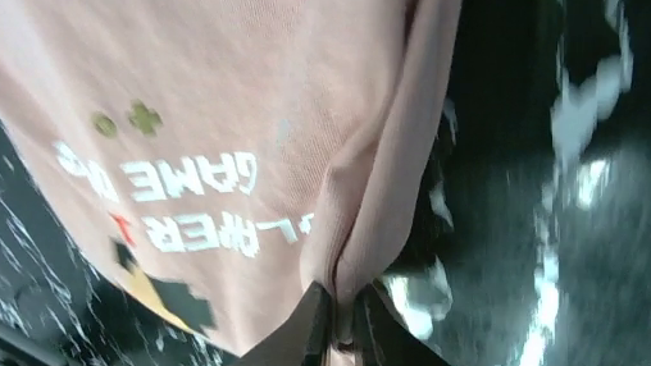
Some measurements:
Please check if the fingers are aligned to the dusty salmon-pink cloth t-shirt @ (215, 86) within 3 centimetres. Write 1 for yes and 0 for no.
0
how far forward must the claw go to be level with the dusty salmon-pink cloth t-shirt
Approx. 6.1 centimetres.
